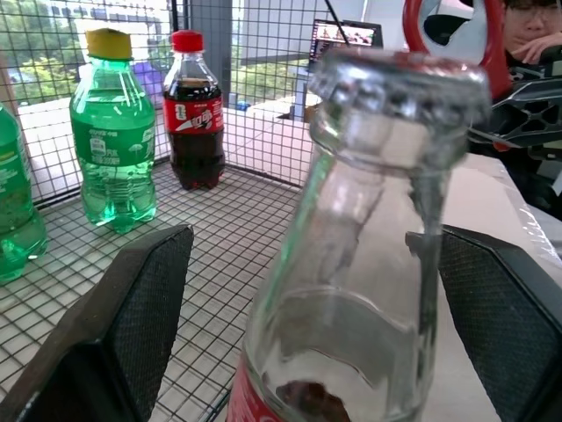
Q1. How far away does the spot at (28, 181) sit from the point where this was shot (mm)?
A1. 229 millimeters.

Q2. Can you tell if the spot at (493, 69) is more than 63 millimeters away from the camera? Yes or no?
A2. Yes.

Q3. Tell me which of the spot at (183, 150) and the person at (531, 22) is more distant from the lens.
A3. The person at (531, 22).

Q4. Depth to the spot at (481, 38), please. Use mm.
A4. 135 millimeters.

